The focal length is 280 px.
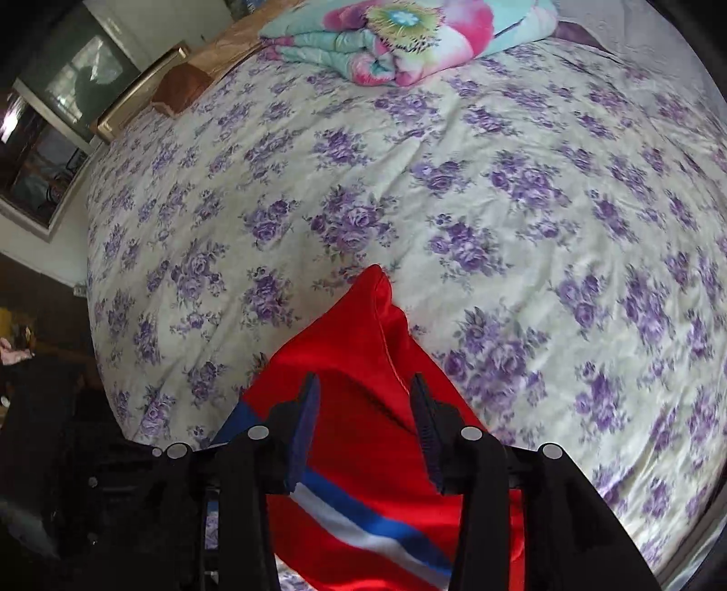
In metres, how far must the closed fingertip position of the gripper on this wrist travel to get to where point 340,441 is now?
0.046

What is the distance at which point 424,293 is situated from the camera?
199 mm

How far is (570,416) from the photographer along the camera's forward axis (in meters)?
0.145

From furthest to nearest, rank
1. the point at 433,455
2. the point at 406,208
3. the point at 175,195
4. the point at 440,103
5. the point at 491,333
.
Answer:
the point at 175,195, the point at 440,103, the point at 406,208, the point at 491,333, the point at 433,455

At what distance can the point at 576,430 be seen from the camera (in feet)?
0.462

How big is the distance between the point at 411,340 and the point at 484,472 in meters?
0.123

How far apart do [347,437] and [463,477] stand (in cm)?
9.6

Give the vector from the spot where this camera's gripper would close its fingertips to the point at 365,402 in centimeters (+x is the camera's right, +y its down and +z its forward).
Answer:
(-0.1, 1.7, 2.5)

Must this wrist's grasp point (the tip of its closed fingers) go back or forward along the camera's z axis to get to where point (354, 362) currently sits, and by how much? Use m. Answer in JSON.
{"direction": "forward", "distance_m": 0.027}

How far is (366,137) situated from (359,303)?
0.613 feet

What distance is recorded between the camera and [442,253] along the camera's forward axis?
0.203 meters

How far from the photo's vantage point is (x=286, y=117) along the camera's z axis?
0.284 m

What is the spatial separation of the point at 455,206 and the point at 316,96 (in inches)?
9.87

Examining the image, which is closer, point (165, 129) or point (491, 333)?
point (491, 333)

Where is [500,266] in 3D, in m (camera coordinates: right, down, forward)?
(0.100, -0.032, 0.189)

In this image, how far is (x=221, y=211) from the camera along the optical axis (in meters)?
0.258

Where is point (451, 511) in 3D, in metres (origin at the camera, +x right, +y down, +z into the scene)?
(0.048, 0.112, 0.120)

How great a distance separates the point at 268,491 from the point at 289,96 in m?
0.434

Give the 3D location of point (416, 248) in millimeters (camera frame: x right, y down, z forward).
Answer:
(40, -46, 209)

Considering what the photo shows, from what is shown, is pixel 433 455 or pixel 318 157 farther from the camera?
pixel 318 157

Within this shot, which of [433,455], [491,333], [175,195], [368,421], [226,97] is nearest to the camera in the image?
[433,455]

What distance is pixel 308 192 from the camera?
0.787 feet

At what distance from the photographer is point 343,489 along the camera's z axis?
136mm

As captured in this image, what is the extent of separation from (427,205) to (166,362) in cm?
28.8

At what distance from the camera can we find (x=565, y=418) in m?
0.146

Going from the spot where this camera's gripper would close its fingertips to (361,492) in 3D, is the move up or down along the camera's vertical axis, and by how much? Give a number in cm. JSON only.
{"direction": "down", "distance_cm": 6.6}
